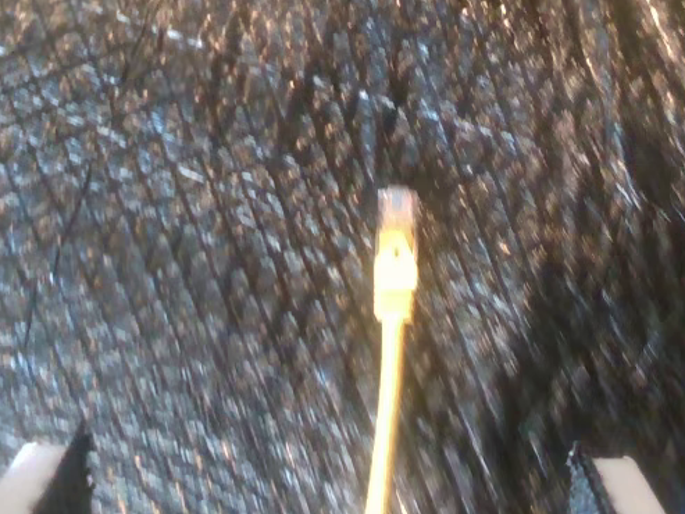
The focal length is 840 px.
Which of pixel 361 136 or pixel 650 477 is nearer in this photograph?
pixel 361 136

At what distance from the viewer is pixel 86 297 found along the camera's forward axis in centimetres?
25.5

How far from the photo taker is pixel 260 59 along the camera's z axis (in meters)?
0.245

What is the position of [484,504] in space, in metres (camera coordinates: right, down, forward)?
(0.045, 0.078, 0.269)

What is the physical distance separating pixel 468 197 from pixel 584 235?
37mm

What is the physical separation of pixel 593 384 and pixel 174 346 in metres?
0.130

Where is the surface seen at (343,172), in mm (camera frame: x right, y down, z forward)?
(0, -25, 252)

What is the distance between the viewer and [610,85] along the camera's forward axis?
0.823 feet

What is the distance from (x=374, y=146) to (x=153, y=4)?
75 millimetres

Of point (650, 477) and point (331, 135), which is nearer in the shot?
point (331, 135)

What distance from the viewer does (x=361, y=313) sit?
0.849 ft

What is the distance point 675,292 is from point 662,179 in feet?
0.115

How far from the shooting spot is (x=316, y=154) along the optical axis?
0.822ft

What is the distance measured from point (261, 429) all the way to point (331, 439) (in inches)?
0.86

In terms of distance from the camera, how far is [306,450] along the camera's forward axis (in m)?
0.264

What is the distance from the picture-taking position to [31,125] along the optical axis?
247 millimetres

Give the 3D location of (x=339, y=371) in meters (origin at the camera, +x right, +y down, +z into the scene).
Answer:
(-0.001, 0.035, 0.261)

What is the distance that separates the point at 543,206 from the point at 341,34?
3.11 inches

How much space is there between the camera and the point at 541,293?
26.0 cm

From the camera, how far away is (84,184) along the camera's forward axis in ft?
0.820
